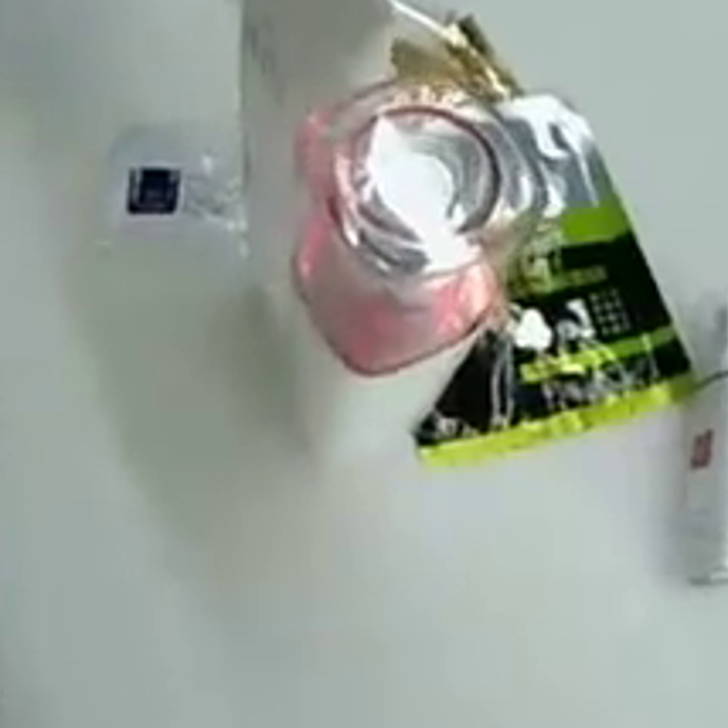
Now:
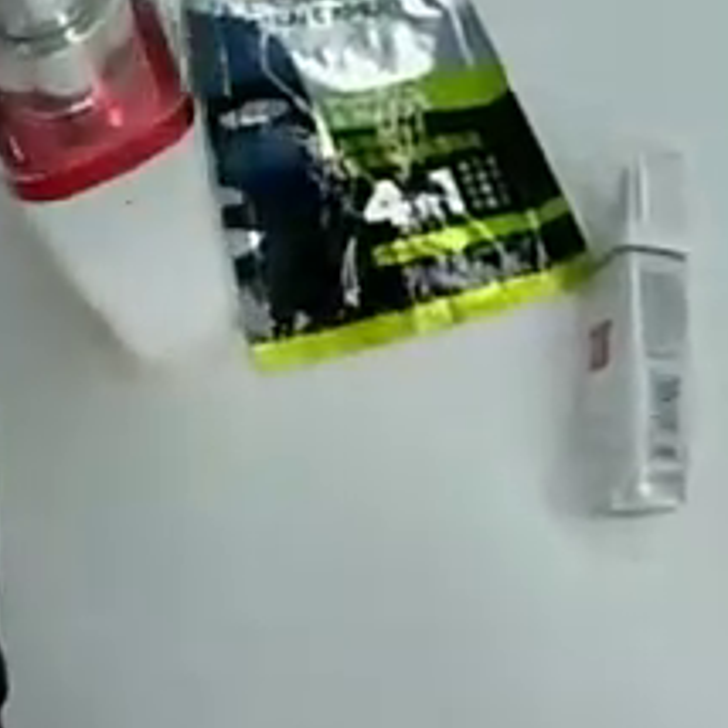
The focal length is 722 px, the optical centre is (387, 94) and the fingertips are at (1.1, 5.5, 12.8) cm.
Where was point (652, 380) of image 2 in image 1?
out of view
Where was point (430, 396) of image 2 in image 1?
[563, 489]
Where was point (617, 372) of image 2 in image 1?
[715, 472]
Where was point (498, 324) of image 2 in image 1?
[619, 431]
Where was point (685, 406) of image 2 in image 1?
out of view
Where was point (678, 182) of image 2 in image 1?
out of view
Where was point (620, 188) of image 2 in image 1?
[721, 320]
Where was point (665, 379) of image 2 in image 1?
out of view
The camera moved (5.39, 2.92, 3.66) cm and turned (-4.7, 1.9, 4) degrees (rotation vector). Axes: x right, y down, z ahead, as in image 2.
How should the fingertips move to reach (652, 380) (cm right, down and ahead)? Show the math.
Match in image 1: out of view, so can't triangulate
Depth by eye ≈ 19.0 cm
Right of the camera ≈ 7.8 cm
Down from the camera ≈ 8.4 cm
Offset = (right, down, depth) − fingertips = (7.8, 8.4, 19.0) − (1.1, 5.5, 12.8) = (6.7, 2.9, 6.2) cm
Between the fingers? no
